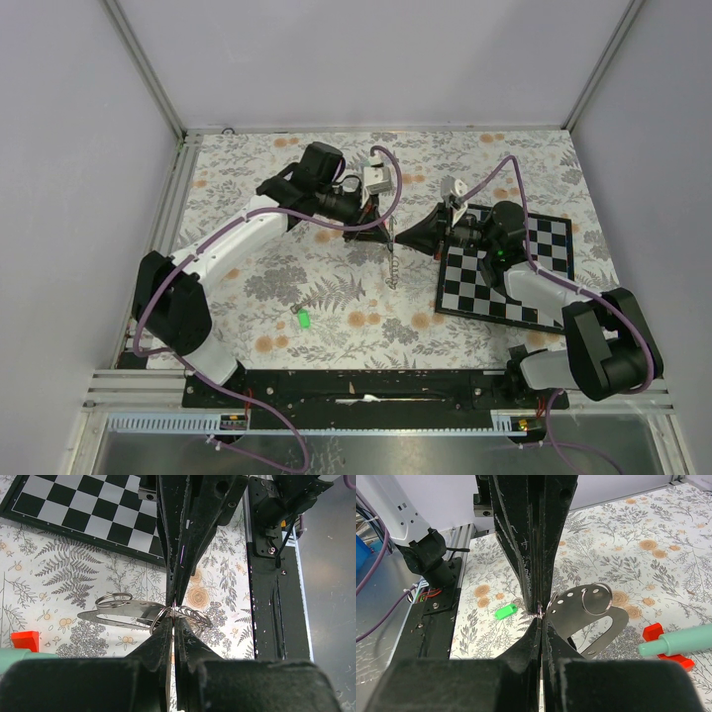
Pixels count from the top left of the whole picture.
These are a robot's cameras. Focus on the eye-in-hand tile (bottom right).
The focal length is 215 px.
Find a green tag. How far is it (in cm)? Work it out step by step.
Position in the image: (505, 611)
Edge pixels: (495, 617), (517, 606)
Apparent size = sqrt((517 - 495)^2 + (617 - 606)^2) = 25 px
Actual size: about 5.0 cm
Distance = focal length * actual size / apparent size = 215 * 5.0 / 25 = 43.0 cm
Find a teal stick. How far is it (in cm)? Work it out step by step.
Position in the image: (697, 636)
Edge pixels: (693, 627), (698, 650)
Apparent size = sqrt((698 - 693)^2 + (650 - 627)^2) = 24 px
Actual size: about 3.2 cm
Distance = focal length * actual size / apparent size = 215 * 3.2 / 24 = 28.7 cm
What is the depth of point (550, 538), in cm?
13.4
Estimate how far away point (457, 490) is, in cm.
68.5
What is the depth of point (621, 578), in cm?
44.6
